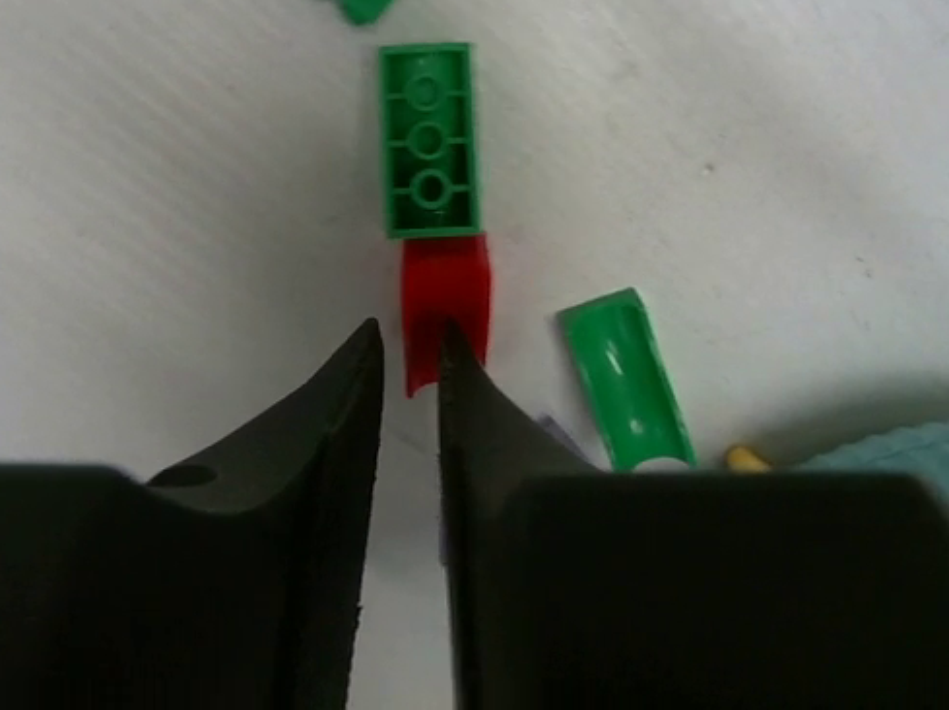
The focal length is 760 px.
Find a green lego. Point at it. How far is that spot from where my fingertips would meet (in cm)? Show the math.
Where the fingertips would meet: pixel (408, 340), depth ≈ 14.9 cm
Green lego: pixel (425, 78), depth ≈ 12.4 cm
Ahead = object depth - fingertip depth = 12.4 - 14.9 = -2.5 cm
Right of the fingertips ≈ 0.4 cm
Down from the fingertips ≈ -4.5 cm
Total distance = √(ahead² + right² + down²) = √((-2.5)² + 0.4² + (-4.5)²) = 5.2 cm
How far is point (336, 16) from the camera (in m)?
0.130
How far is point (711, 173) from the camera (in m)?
0.142
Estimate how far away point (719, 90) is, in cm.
13.6
